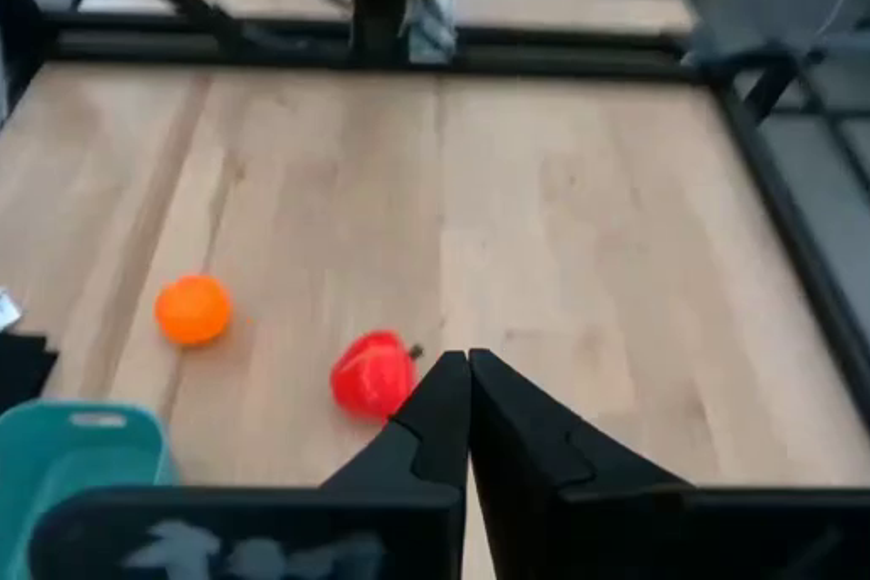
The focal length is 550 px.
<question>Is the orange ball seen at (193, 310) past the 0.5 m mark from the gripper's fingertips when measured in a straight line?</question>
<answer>nope</answer>
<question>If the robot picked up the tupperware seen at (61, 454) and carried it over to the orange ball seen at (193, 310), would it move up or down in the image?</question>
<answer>up</answer>
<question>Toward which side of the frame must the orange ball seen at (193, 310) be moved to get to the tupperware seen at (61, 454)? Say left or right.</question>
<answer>left</answer>
